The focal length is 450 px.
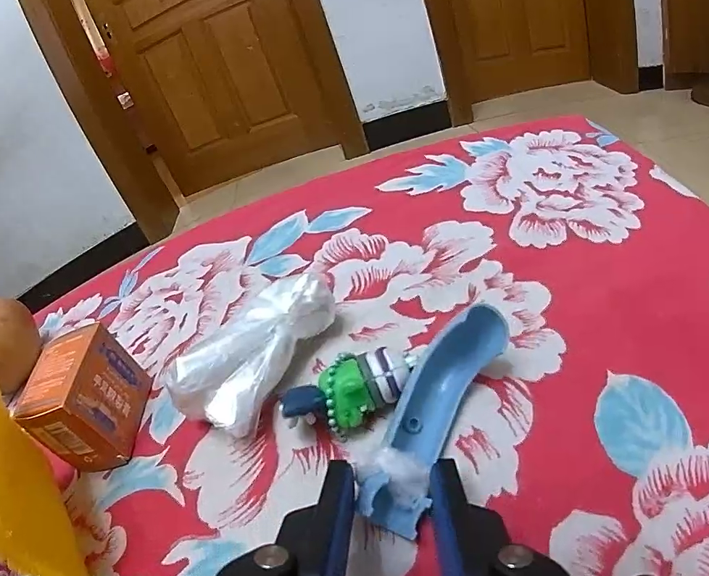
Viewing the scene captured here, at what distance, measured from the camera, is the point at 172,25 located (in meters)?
1.515

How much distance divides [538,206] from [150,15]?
194.3 cm

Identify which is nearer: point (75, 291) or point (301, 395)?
point (301, 395)

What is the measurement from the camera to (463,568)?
0.223ft

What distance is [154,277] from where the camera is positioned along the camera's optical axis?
28.7 centimetres

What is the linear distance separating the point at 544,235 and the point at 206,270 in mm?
193

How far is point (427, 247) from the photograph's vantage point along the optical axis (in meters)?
0.213

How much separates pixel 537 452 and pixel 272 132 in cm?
193.5

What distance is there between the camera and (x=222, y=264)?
0.264m

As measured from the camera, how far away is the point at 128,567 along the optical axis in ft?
0.419

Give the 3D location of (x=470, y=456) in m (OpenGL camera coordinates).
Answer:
(0.035, -0.051, -0.126)

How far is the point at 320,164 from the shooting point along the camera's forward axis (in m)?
1.786

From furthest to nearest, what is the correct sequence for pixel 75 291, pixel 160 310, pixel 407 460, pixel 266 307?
pixel 75 291
pixel 160 310
pixel 266 307
pixel 407 460

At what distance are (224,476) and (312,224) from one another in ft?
0.518

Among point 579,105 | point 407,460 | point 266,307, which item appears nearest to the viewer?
point 407,460

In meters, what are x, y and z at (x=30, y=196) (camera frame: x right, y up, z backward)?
(-1.376, 0.450, -1.503)

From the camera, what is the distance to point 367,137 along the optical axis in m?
1.701

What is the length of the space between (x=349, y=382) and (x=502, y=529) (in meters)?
0.069

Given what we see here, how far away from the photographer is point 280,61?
1650 mm

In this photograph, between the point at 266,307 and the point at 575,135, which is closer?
the point at 266,307

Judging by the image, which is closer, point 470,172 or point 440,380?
point 440,380

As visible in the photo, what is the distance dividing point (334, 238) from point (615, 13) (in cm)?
212.0

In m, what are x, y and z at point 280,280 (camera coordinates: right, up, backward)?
(-0.030, 0.003, -0.179)
